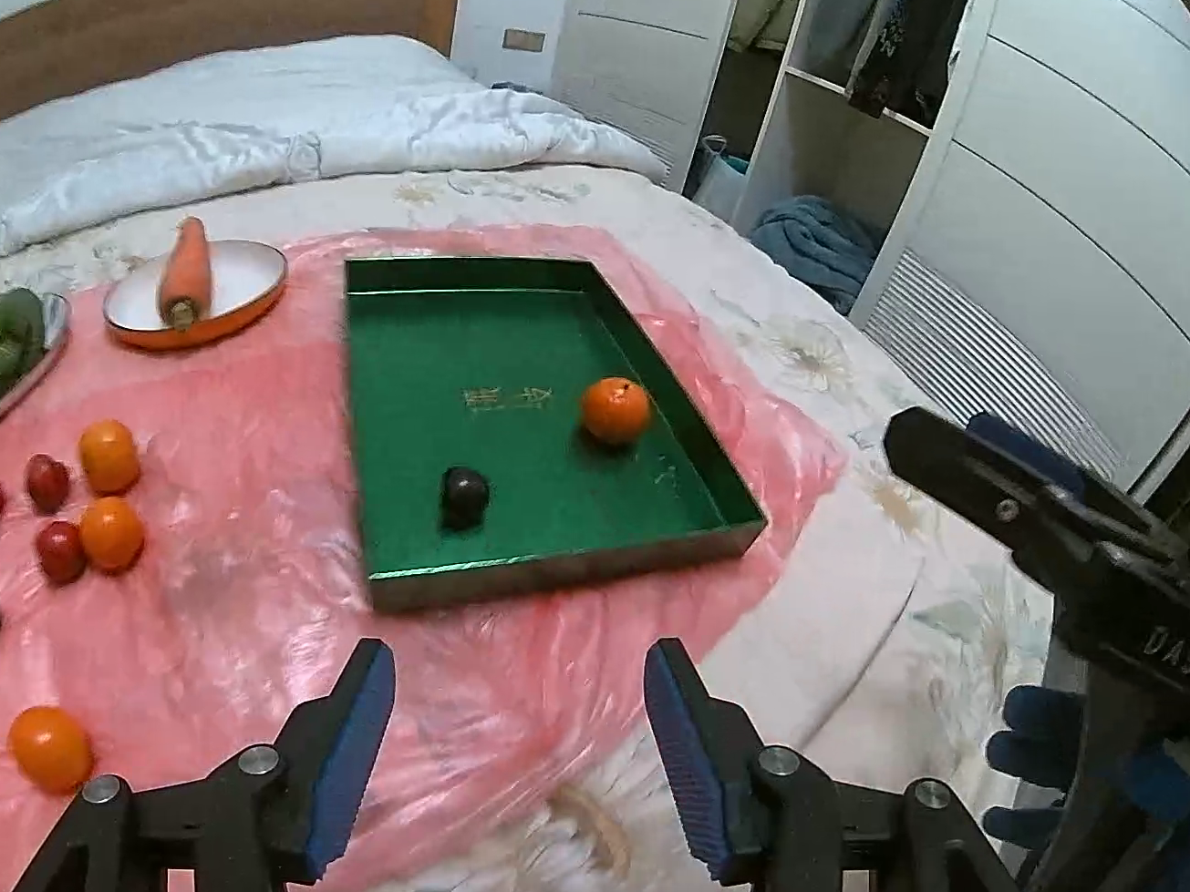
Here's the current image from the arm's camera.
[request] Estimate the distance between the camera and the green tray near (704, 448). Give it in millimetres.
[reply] In this image, the depth of the green tray near (704, 448) is roughly 350 millimeters.
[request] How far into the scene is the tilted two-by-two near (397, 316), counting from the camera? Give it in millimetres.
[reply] I don't see the tilted two-by-two anywhere in the frame.
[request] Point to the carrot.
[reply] (186, 271)
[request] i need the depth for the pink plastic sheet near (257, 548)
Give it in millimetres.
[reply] The distance from the camera to the pink plastic sheet near (257, 548) is 271 millimeters.
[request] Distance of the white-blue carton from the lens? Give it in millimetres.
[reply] I can't tell, because I don't see any white-blue carton.
